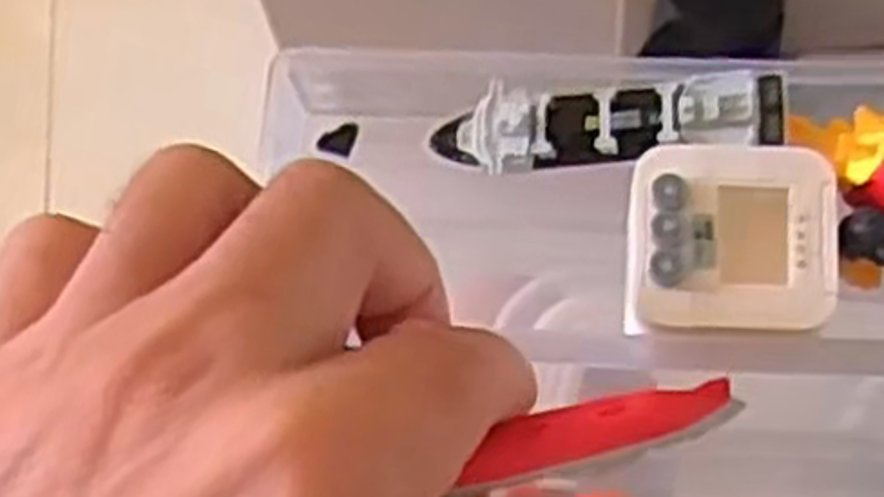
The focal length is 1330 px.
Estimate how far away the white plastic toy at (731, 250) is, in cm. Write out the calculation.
Opposite edges: (626, 239), (838, 239)
Physical span ~ 4.3 cm
Apparent span = 838 - 626 = 212 px
Distance from the camera = focal length * physical span / apparent span = 1330 * 4.3 / 212 = 27.0 cm
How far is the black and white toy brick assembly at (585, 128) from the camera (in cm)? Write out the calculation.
Opposite edges: (431, 135), (786, 119)
Physical span ~ 7.7 cm
Apparent span = sqrt((786 - 431)**2 + (135 - 119)**2) = 355 px
Distance from the camera = focal length * physical span / apparent span = 1330 * 7.7 / 355 = 28.8 cm
